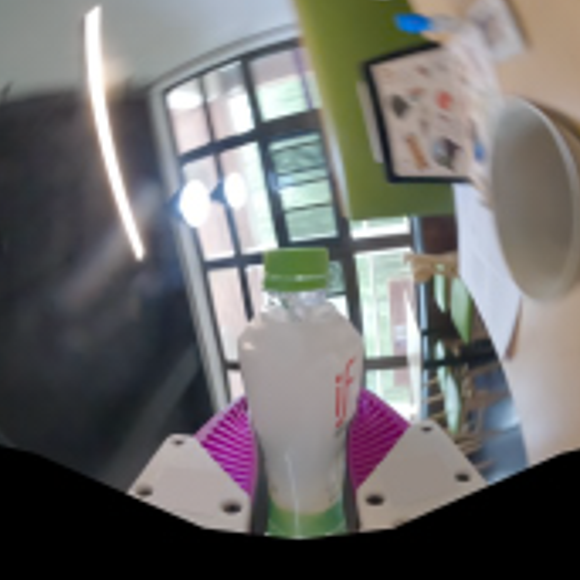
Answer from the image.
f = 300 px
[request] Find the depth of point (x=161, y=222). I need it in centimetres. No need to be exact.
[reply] About 305 cm.
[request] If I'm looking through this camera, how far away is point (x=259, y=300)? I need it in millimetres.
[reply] It's roughly 3485 mm from the lens.
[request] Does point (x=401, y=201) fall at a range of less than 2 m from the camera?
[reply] yes
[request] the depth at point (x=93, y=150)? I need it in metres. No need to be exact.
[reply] I'd say 2.11 m.
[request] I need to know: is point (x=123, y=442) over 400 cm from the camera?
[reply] no
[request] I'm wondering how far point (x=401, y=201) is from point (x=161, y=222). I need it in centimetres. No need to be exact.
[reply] My estimate is 278 cm.
